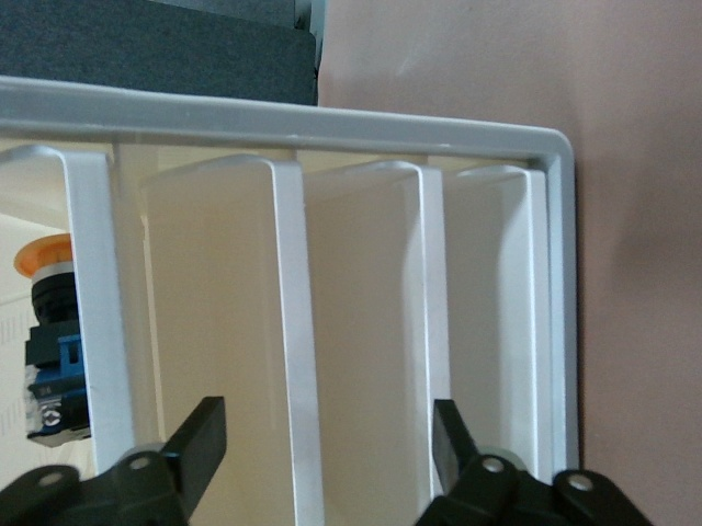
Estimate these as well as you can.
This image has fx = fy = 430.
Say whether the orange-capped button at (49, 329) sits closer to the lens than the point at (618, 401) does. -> yep
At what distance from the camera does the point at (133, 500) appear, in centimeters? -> about 9.0 centimeters
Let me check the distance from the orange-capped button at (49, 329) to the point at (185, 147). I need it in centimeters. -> about 8.2 centimeters
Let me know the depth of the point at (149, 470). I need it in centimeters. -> about 10.6 centimeters
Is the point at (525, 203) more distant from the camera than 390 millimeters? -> nope
